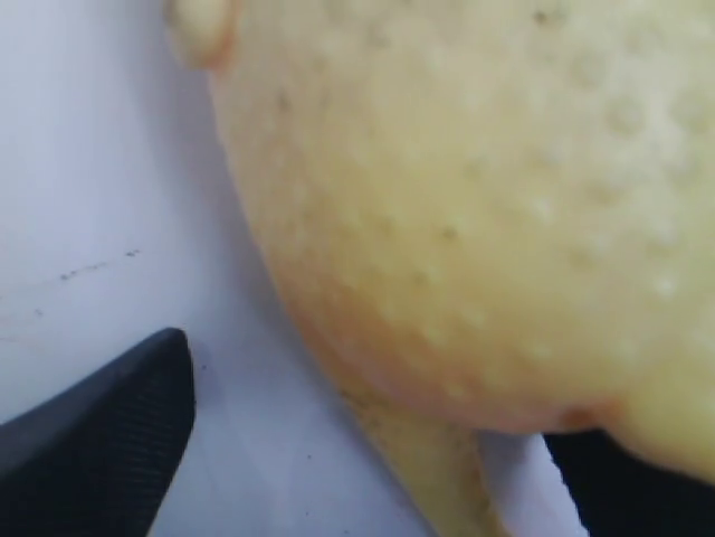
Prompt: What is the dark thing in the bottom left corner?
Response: A gripper finger

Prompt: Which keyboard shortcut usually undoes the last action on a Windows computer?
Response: Ctrl+Z

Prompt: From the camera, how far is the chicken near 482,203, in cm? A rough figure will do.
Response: 6 centimeters.

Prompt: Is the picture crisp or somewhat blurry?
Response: Somewhat blurry

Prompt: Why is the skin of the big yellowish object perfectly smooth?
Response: It isn't smooth; its surface is covered in small bumps.

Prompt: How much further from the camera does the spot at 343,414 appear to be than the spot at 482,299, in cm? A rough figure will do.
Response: 6 centimeters.

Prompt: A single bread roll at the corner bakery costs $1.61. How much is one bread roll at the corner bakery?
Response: $1.61

